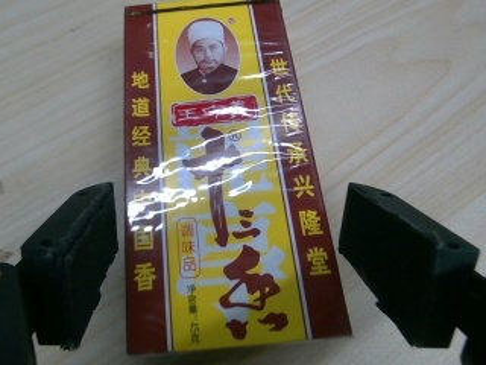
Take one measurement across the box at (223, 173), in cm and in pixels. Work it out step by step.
Real size ~ 5.7 cm
Opposite edges: (126, 180), (314, 167)
Apparent size = sqrt((314 - 126)**2 + (180 - 167)**2) = 188 px
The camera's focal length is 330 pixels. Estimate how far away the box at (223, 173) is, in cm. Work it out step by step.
Depth = focal length * real size / apparent size = 330 * 5.7 / 188 = 10.0 cm
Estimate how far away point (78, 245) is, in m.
0.070
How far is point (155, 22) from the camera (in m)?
0.122
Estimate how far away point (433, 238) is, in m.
0.064
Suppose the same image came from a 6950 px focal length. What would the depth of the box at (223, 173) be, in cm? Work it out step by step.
Depth = focal length * real size / apparent size = 6950 * 5.7 / 188 = 210.7 cm
